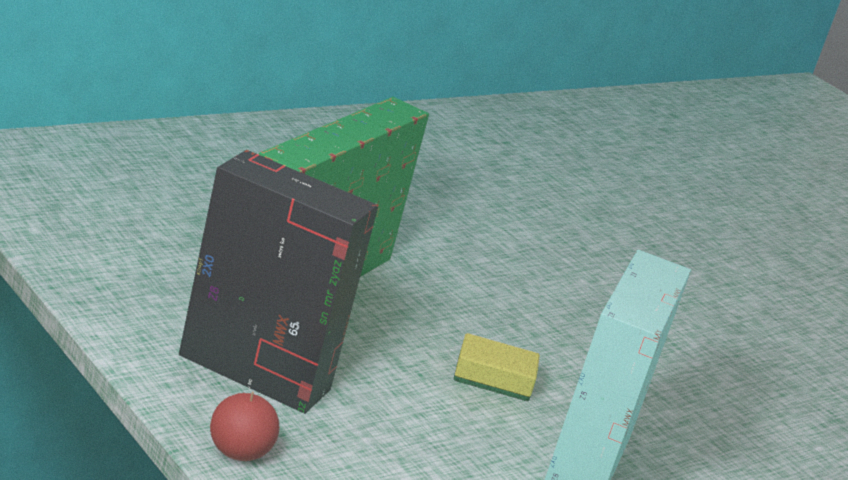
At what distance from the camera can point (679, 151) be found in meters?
2.612

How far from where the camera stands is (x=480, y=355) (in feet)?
6.006

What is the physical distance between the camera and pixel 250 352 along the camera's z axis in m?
1.703

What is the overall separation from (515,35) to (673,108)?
0.352 meters

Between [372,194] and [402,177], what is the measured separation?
68 millimetres

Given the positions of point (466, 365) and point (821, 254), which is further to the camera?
point (821, 254)

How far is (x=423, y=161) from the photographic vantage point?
7.668 feet

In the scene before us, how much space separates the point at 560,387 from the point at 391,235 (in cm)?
30.0

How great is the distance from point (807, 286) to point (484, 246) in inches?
18.94

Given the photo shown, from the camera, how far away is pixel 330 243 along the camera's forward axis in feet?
5.306

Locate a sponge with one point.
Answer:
(497, 367)

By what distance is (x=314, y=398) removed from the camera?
1711mm

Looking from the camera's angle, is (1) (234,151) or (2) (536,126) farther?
(2) (536,126)

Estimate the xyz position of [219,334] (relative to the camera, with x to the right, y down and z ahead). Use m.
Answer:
(-0.215, 0.099, 1.711)

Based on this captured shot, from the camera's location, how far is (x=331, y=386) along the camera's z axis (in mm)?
1752

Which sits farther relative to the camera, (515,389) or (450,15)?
(450,15)

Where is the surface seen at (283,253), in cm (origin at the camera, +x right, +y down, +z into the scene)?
(-14.2, 1.4, 164.4)

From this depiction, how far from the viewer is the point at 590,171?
2453mm
